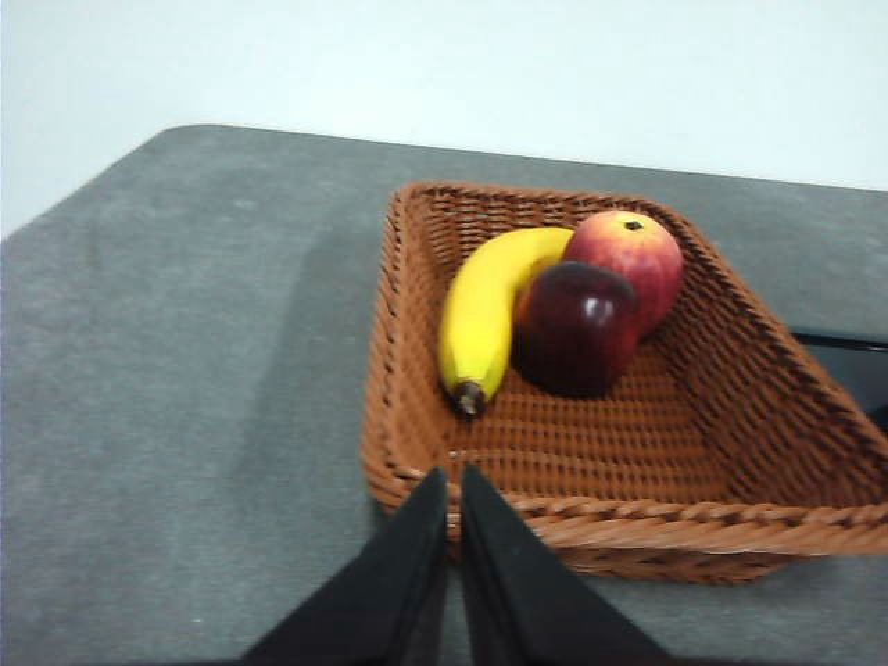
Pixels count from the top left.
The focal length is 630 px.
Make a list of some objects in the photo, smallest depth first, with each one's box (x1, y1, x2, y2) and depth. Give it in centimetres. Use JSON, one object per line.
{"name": "brown wicker basket", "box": [361, 182, 888, 583], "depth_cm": 29.2}
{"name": "yellow banana", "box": [438, 228, 573, 416], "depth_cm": 29.8}
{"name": "dark red apple", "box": [512, 261, 640, 397], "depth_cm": 29.8}
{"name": "dark red apple", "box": [562, 210, 683, 336], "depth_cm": 33.5}
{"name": "black plastic object", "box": [792, 329, 888, 352], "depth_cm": 41.2}

